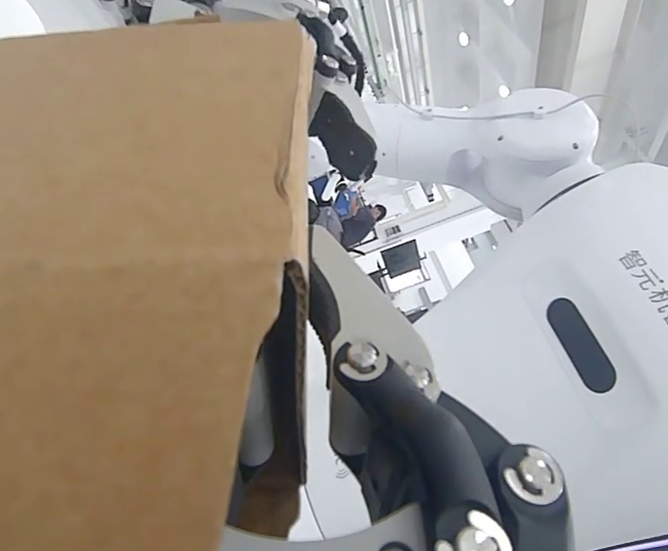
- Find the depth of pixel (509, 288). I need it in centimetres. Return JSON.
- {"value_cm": 39.1}
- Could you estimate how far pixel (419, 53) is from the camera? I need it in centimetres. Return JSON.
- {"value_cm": 603.8}
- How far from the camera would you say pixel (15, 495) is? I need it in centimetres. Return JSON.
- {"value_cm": 4.8}
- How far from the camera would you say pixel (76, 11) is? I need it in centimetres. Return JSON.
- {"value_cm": 193.3}
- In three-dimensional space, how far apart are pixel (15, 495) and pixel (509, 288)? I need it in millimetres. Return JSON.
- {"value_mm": 383}
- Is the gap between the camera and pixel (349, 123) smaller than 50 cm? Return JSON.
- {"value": true}
